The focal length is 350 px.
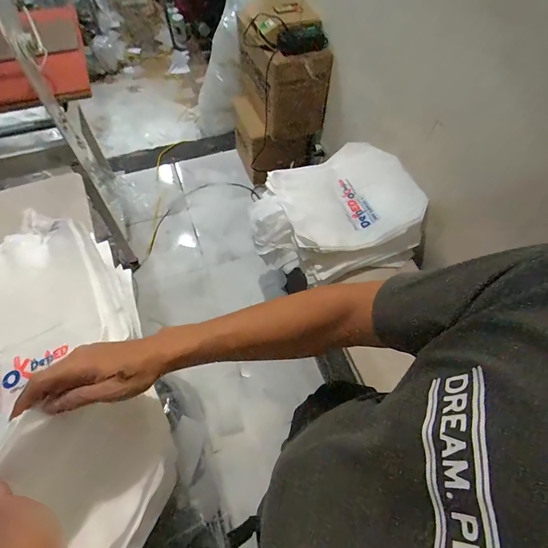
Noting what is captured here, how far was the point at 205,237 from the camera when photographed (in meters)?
1.774

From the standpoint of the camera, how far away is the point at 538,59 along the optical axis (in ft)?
2.724

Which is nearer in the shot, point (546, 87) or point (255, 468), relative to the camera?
point (546, 87)

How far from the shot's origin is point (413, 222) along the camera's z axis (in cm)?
111.2

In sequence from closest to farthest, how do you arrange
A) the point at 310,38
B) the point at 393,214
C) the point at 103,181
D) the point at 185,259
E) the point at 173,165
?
1. the point at 393,214
2. the point at 310,38
3. the point at 103,181
4. the point at 185,259
5. the point at 173,165

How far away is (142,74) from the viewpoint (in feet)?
7.780

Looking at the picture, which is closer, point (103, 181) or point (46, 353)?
point (46, 353)

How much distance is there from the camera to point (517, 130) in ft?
3.675

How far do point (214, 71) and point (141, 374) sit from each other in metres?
1.986

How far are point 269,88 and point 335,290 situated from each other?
4.559 feet

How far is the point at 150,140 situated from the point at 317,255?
1543 millimetres

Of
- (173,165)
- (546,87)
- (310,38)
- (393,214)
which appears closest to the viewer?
(546,87)

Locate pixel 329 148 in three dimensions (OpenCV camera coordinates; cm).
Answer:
(28.0, -63.8, 178.1)

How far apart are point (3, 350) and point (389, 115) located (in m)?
1.187

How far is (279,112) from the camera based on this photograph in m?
1.637

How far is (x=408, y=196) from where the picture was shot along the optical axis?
1.220 metres

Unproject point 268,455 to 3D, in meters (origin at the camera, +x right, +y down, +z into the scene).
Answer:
(-0.020, 0.625, 1.211)

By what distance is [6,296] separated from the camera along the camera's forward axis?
1.704 feet

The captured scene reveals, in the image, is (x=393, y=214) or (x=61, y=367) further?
(x=393, y=214)

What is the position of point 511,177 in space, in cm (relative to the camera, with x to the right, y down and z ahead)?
(87.4, -35.7, 129.3)

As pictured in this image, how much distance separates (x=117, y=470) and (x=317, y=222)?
85.9cm

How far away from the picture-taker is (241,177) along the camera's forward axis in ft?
6.938

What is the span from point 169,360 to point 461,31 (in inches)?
32.50
